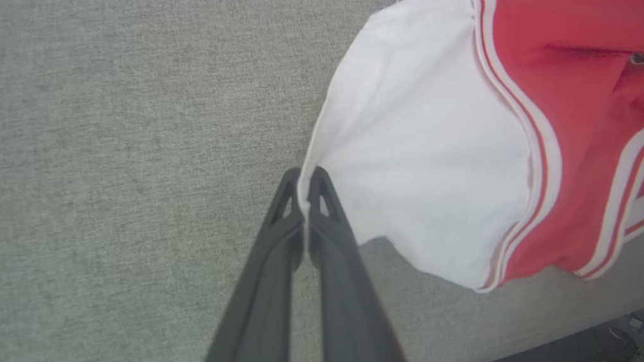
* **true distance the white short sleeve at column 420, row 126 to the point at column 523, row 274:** 0.10 m.
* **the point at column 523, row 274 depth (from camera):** 0.17 m.
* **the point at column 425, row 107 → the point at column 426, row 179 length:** 0.04 m.
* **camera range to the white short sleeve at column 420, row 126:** 0.15 m.
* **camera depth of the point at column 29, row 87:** 0.14 m.
